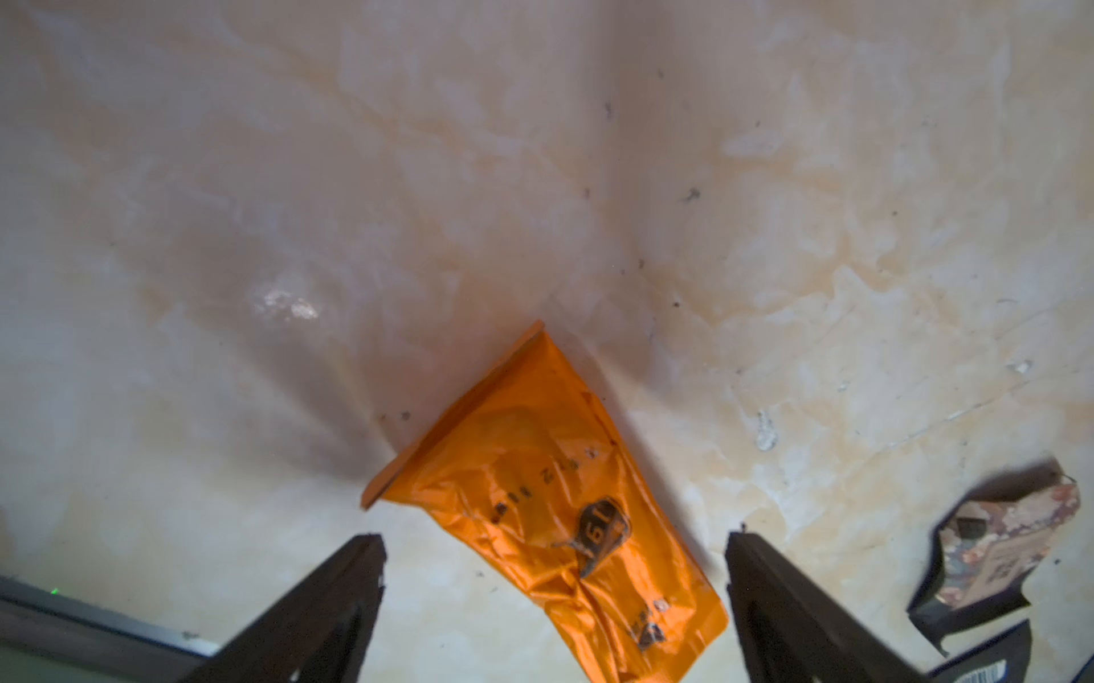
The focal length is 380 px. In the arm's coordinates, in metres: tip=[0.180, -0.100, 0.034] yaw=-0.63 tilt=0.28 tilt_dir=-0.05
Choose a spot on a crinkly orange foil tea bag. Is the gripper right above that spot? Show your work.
Crinkly orange foil tea bag: pixel (550, 519)
Going straight down, the gripper lands at: (543, 523)
Gap right in the image ~ 0.002 m
Gap up in the image ~ 0.001 m
Image right, in the arm's axes = (cos(yaw), sin(yaw)) = (cos(-0.63), sin(-0.63)) = (0.808, -0.589)
Image up, in the arm's axes = (-sin(yaw), cos(yaw)) = (0.589, 0.808)
Move = gap right * image right + gap up * image up = 0.002 * (0.808, -0.589) + 0.001 * (0.589, 0.808) = (0.002, 0.000) m
New position = tip + move = (0.180, -0.100) + (0.002, 0.000) = (0.182, -0.100) m
Length of the move = sqrt(0.002**2 + 0.000**2) = 0.002 m
Lined up (within 0.02 m)? 0.002 < 0.02, so yes
